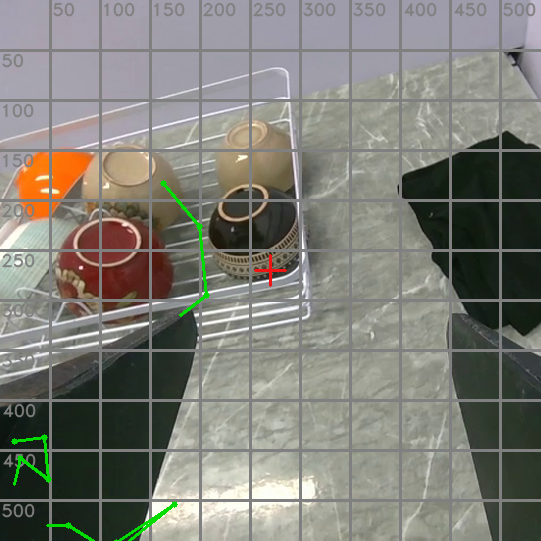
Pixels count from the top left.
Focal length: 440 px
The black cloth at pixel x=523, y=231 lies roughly 34.2 centimeters from the fingertips.
